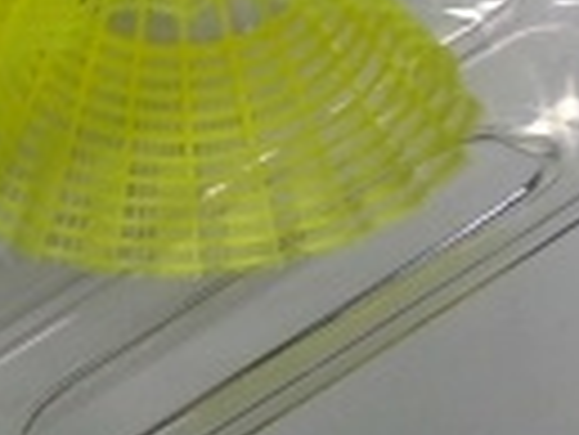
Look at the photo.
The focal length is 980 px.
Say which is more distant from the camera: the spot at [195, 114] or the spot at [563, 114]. The spot at [563, 114] sits farther back.
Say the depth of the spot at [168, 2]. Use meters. That's 0.134 m.
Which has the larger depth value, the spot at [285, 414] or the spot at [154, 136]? The spot at [285, 414].
